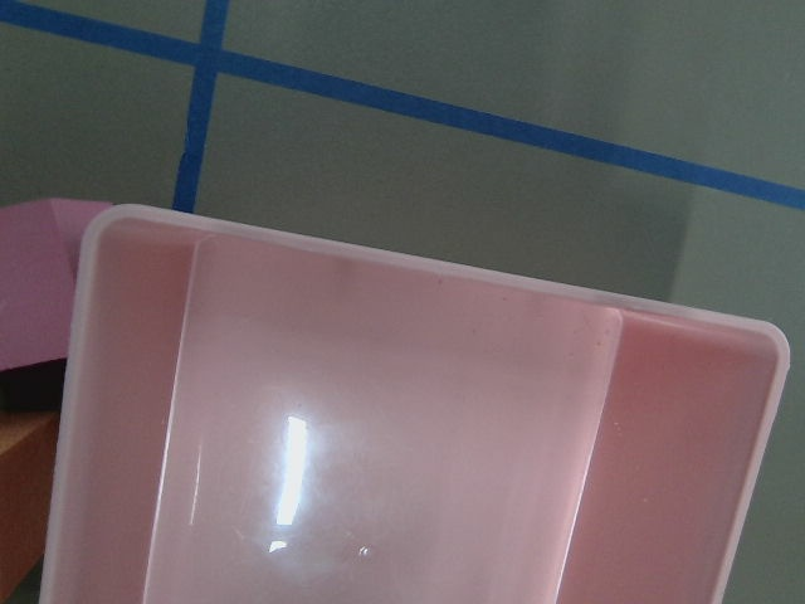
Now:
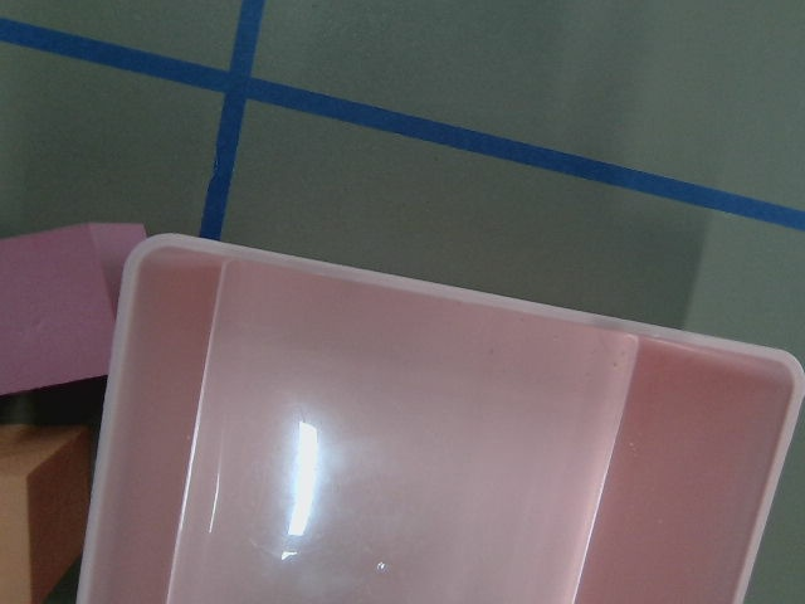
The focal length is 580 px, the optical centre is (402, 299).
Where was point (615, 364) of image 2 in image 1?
[599, 342]
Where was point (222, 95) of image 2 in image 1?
[191, 68]
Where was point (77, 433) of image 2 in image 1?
[47, 419]
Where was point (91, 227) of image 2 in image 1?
[53, 203]
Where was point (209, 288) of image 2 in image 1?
[181, 268]
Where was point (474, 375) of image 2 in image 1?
[456, 356]
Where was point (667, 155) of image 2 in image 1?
[650, 129]
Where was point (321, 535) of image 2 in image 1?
[302, 521]
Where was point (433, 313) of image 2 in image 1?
[413, 293]
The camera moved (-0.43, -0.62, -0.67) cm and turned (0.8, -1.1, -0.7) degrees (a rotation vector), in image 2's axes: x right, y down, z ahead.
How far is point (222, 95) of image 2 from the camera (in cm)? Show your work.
Same point in image 1: (191, 68)
Lens distortion: small
Without the rotation = (191, 68) rotated by (-0.8, 1.1, 0.7) degrees = (207, 76)
Disparity in y = 76 - 95 = -19 px
Pixels from centre = 76 - 299 = -223 px
Depth = (focal length * move down - pixels from centre * move ahead) / disparity = (580 * (-0.62) - (-223) * (-0.67)) / (-19) = (-359.6 - 149.41) / (-19) = -509.01 / (-19) = 26.8 cm
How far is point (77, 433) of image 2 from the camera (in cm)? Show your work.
Same point in image 1: (47, 419)
Lens distortion: small
Without the rotation = (47, 419) rotated by (-0.8, 1.1, 0.7) degrees = (60, 422)
Disparity in x = 60 - 77 = -17 px
Pixels from centre = 60 - 402 = -342 px
Depth = (focal length * move right - pixels from centre * move ahead) / disparity = (580 * (-0.43) - (-342) * (-0.67)) / (-17) = (-249.4 - 229.14) / (-17) = -478.54 / (-17) = 28.1 cm
